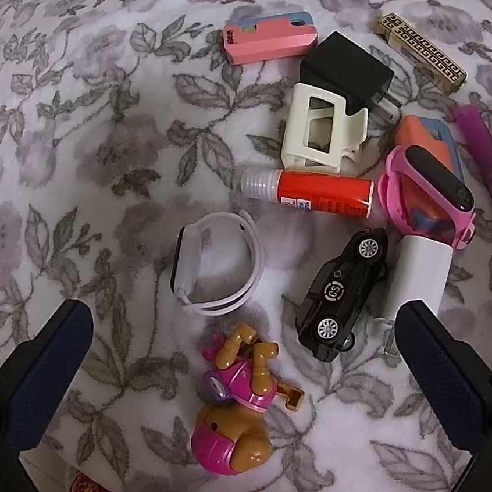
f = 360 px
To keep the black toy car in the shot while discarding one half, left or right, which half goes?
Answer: Left.
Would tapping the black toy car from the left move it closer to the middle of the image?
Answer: No.
